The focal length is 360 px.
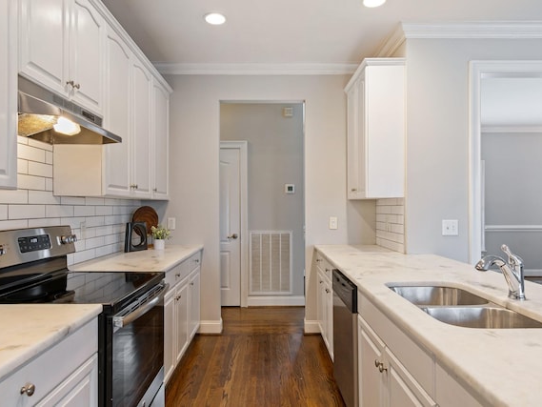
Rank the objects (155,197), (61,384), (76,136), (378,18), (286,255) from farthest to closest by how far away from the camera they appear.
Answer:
(286,255), (155,197), (378,18), (76,136), (61,384)

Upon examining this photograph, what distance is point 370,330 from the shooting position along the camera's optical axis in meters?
1.69

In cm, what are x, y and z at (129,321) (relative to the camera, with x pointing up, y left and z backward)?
(-48, 58, -148)

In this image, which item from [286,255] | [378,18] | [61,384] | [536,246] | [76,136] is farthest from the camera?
[536,246]

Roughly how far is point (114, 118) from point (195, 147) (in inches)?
49.8

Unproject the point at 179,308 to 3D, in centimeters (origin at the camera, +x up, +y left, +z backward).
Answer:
(-76, 66, -263)

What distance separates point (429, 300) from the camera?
6.01ft

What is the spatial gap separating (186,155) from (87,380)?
248cm

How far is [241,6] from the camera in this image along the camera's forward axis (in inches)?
94.7

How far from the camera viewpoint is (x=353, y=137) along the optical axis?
319 cm

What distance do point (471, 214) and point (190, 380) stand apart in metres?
2.38

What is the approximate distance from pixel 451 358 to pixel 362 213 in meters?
2.64

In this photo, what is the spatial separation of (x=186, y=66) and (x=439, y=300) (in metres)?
2.90

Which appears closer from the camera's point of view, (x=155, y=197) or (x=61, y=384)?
(x=61, y=384)

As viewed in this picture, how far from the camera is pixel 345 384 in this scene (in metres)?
2.12

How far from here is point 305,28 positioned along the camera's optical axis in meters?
2.73

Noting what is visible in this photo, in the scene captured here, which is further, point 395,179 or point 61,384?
point 395,179

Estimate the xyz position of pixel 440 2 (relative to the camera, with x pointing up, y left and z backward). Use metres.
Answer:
(1.31, -1.10, -2.39)

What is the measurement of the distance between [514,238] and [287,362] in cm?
546

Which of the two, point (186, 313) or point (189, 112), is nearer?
point (186, 313)

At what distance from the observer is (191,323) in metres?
3.08

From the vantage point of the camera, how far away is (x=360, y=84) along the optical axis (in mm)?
2951

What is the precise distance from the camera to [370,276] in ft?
6.39
